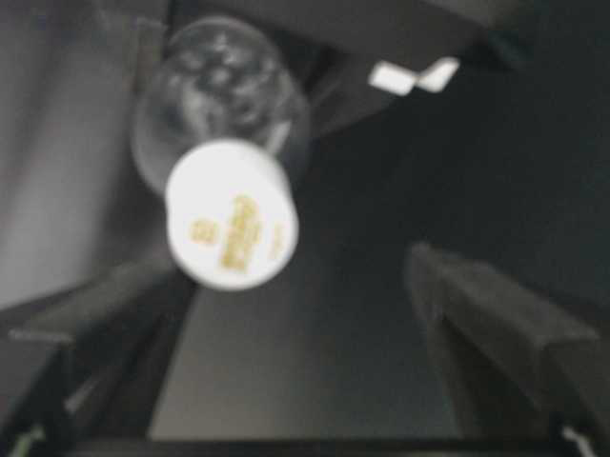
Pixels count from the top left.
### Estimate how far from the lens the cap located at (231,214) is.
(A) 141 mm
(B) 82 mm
(A) 141 mm

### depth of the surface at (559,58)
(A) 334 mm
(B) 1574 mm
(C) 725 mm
(A) 334 mm

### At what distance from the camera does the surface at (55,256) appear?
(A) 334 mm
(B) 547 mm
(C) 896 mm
(A) 334 mm

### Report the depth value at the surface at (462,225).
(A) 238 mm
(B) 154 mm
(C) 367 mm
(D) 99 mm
(C) 367 mm

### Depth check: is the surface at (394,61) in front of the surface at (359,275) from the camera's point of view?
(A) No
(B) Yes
(B) Yes

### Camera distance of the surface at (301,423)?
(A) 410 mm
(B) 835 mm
(A) 410 mm

